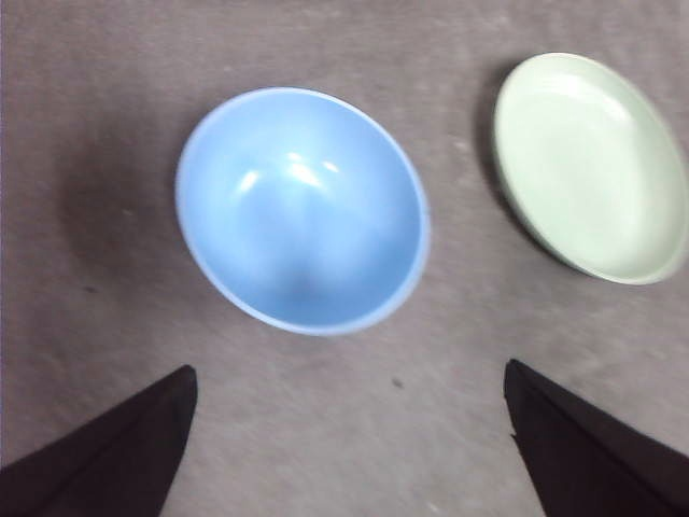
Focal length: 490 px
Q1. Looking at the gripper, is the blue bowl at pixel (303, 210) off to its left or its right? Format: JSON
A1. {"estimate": "left"}

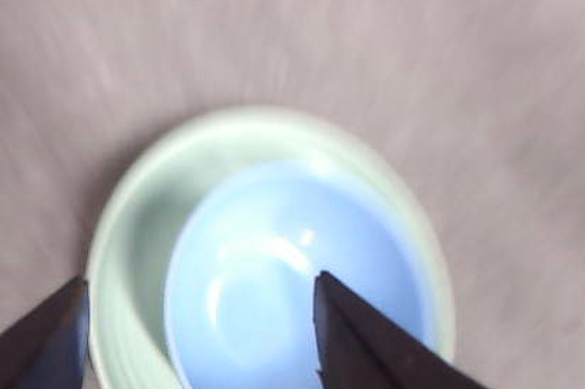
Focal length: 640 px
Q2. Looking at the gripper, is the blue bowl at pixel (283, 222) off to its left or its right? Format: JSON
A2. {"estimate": "right"}

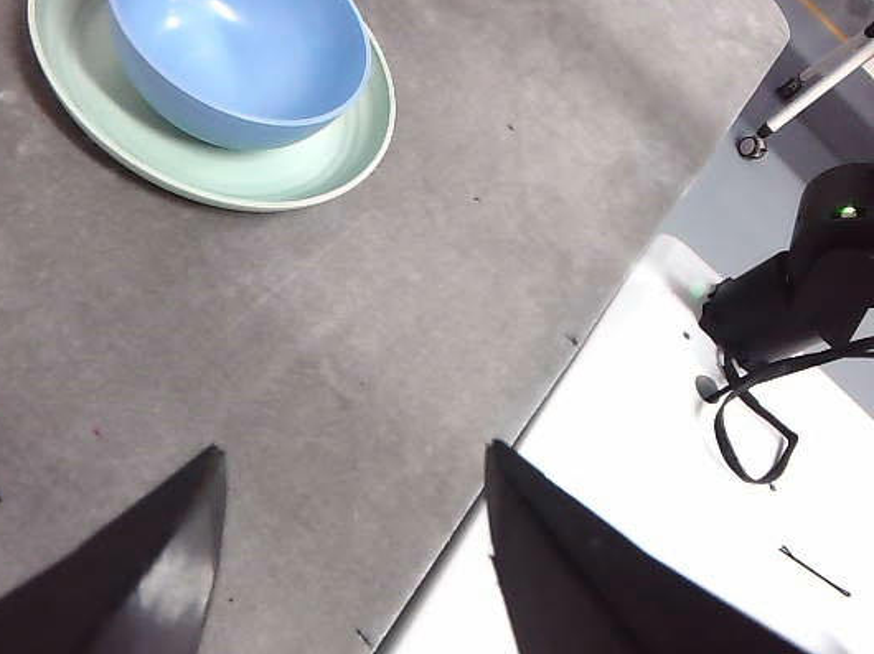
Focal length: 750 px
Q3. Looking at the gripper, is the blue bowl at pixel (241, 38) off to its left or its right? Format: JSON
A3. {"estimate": "left"}

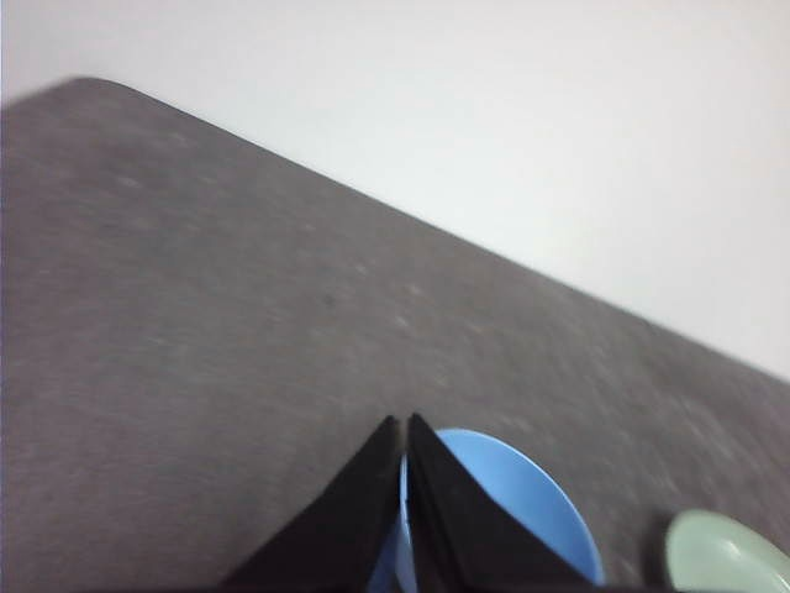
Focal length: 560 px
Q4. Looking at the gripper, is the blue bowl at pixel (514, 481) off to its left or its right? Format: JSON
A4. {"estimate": "right"}

